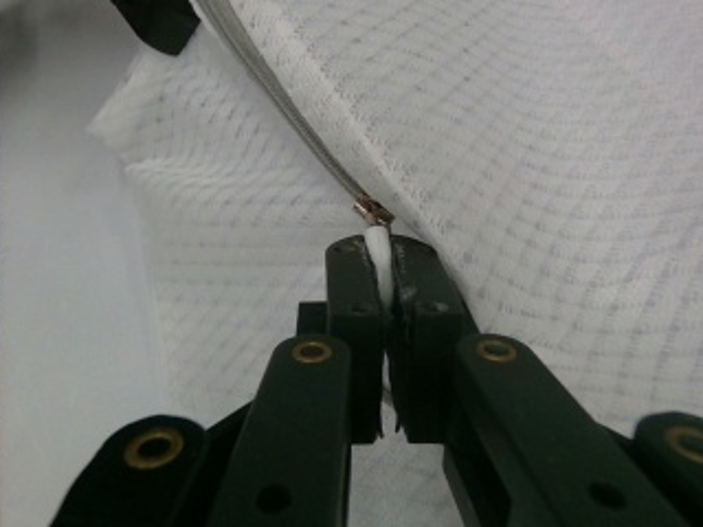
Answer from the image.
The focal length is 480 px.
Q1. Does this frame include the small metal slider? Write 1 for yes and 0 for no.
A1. 1

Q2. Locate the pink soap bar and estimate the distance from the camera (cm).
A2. I can't see the pink soap bar here.

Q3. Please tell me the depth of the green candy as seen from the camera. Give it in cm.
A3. I can't see the green candy here.

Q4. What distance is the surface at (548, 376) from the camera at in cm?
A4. The scene depth at the surface at (548, 376) is 6.6 cm.

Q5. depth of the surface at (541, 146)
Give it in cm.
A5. The scene depth at the surface at (541, 146) is 14.3 cm.

